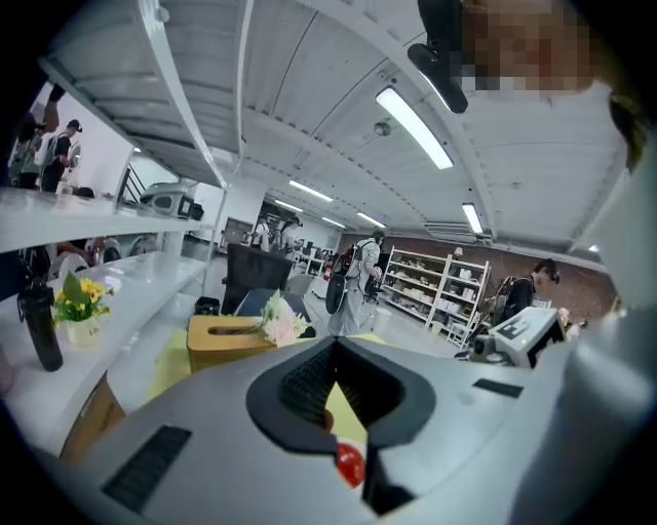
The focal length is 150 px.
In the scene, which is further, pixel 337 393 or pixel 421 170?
pixel 421 170

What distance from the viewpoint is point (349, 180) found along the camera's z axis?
3.382 meters

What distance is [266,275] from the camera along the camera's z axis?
3.551ft

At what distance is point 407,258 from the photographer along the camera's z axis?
4927 millimetres

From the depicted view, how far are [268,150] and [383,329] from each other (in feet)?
14.639

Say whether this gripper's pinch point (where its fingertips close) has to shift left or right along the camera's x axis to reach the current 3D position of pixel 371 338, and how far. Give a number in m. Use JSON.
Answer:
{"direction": "right", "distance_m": 0.187}

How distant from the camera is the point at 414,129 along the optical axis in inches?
45.35

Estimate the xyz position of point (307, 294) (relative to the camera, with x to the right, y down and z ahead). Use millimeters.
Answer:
(-536, 757, 3592)

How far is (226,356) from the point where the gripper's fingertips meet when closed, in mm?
284

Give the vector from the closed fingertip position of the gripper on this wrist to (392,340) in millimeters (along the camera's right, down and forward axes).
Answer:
(1103, 1346, 2391)

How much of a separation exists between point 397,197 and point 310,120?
98.91 inches

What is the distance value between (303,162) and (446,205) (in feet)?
10.922

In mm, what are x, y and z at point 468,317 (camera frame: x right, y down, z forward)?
(3264, 1295, 2851)

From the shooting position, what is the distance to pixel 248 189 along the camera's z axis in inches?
178.47

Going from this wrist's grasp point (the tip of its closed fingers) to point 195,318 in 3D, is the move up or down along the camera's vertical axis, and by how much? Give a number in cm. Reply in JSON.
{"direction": "down", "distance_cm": 8.0}

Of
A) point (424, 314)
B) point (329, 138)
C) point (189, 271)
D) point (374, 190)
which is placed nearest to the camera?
point (189, 271)

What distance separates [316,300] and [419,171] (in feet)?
10.608

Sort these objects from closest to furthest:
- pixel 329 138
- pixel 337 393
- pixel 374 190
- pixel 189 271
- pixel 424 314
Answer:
pixel 337 393 < pixel 189 271 < pixel 329 138 < pixel 374 190 < pixel 424 314

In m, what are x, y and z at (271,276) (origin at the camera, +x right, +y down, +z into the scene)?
(-0.428, 0.100, 1.093)

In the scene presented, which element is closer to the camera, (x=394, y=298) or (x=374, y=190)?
(x=374, y=190)

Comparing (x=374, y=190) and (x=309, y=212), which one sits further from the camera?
(x=309, y=212)

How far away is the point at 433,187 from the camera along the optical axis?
2489 mm

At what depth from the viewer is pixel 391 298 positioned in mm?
4904

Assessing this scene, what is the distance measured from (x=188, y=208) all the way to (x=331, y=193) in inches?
160.72

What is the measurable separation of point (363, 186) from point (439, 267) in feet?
10.190

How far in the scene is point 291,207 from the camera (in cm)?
504.1

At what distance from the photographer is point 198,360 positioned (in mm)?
211
